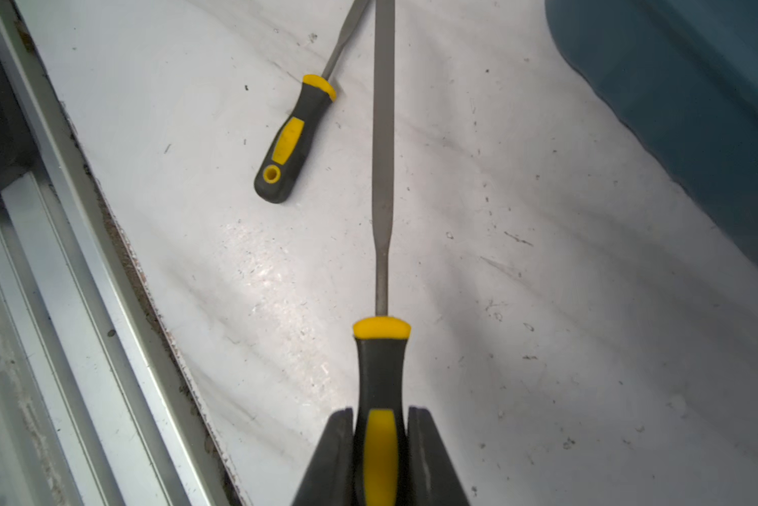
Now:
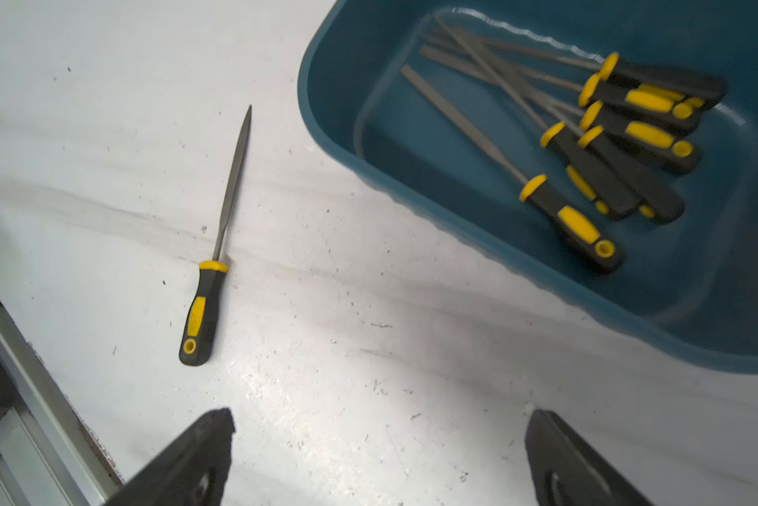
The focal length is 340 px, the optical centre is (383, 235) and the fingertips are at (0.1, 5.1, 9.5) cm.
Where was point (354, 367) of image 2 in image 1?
[468, 276]
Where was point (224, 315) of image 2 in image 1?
[316, 154]
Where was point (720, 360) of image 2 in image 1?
out of view
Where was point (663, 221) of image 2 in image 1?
out of view
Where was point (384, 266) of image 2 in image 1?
[544, 168]
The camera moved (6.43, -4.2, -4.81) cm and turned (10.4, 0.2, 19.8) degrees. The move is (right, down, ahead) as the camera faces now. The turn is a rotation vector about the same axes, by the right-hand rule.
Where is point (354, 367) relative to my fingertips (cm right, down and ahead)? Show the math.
In image 1: (468, 276)
Lens distortion: small
With the camera's turn undone = (468, 276) rotated by (-10.4, -0.2, -19.8) degrees = (489, 307)
Disparity in x = 489 − 354 = 135 px
Pixels from centre = 489 − 383 = 106 px
Depth = (focal length × move right − pixels from centre × move ahead) / disparity = (340 × 6.43 − 106 × (-4.81)) / 135 = (2186.2 − (-509.86)) / 135 = 2696.06 / 135 = 20.0 cm
Right of the camera ≈ -1.7 cm
Down from the camera ≈ 7.3 cm
From the fingertips = (right, down, depth) − fingertips = (-1.7, 7.3, 20.0) − (0.1, 5.1, 9.5) = (-1.8, 2.2, 10.5) cm
Would closing now pinch that exact spot? no
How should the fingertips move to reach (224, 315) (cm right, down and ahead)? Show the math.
In image 1: (316, 154)
Lens distortion: small
With the camera's turn undone = (316, 154) rotated by (-10.4, -0.2, -19.8) degrees = (304, 243)
Disparity in x = 304 − 224 = 80 px
Pixels from centre = 304 − 383 = -79 px
Depth = (focal length × move right − pixels from centre × move ahead) / disparity = (340 × 6.43 − (-79) × (-4.81)) / 80 = (2186.2 − 379.99) / 80 = 1806.21 / 80 = 22.6 cm
Right of the camera ≈ -10.6 cm
Down from the camera ≈ 5.0 cm
From the fingertips = (right, down, depth) − fingertips = (-10.6, 5.0, 22.6) − (0.1, 5.1, 9.5) = (-10.7, -0.1, 13.1) cm
Would closing now pinch that exact spot? no
